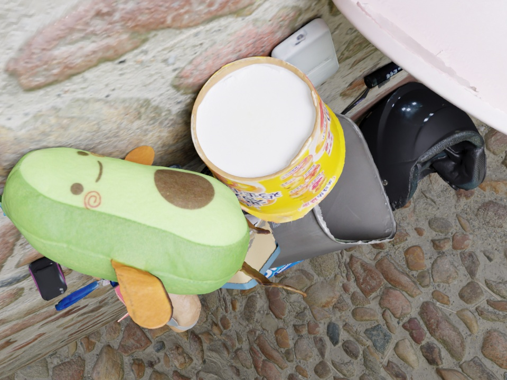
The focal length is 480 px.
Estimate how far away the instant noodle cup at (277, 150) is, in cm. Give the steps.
Endpoints: (215, 72), (323, 200)
Physical span ~ 15.2 cm
Span in pixels = sqrt((323 - 215)**2 + (200 - 72)**2) = 167 px
Distance from the camera = focal length * physical span / span in pixels = 480 * 15.2 / 167 = 43.7 cm
